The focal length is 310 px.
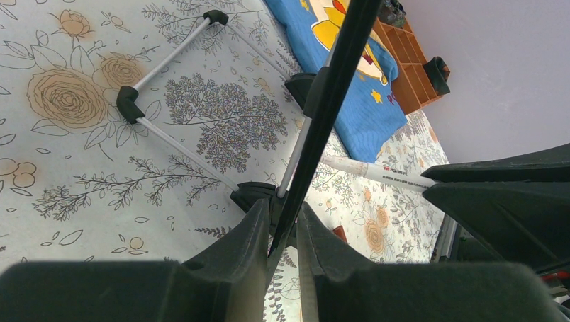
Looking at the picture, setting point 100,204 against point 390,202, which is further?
point 390,202

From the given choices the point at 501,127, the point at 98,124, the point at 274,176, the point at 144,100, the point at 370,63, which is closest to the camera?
the point at 98,124

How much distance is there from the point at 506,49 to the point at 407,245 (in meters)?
0.56

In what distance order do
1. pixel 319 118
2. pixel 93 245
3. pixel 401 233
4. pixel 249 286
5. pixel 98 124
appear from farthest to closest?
1. pixel 401 233
2. pixel 98 124
3. pixel 93 245
4. pixel 319 118
5. pixel 249 286

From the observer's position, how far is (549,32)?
636mm

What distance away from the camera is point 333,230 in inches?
12.20

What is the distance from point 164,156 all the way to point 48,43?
0.09 m

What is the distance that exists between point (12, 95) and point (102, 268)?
0.18m

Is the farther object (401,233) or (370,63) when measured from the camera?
(370,63)

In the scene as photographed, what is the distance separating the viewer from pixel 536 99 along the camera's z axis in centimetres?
67.8

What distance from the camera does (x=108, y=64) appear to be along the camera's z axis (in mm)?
203

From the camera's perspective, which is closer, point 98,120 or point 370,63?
point 98,120

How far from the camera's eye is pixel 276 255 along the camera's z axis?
132mm

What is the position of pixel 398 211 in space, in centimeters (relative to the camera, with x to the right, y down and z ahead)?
(16.4, 7.3, 43.7)

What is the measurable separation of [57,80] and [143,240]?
4.17 inches

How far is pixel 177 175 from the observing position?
0.21m

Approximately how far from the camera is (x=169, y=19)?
258 millimetres

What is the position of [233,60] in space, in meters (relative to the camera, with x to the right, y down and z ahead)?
(-0.050, -0.097, 0.297)

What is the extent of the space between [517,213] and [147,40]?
273 millimetres

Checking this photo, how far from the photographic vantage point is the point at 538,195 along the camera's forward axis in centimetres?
15.6

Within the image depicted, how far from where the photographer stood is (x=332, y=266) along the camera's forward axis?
0.235 ft

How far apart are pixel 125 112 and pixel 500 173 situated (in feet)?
0.76

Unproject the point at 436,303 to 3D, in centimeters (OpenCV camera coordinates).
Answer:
(1.5, 1.5, 3.0)
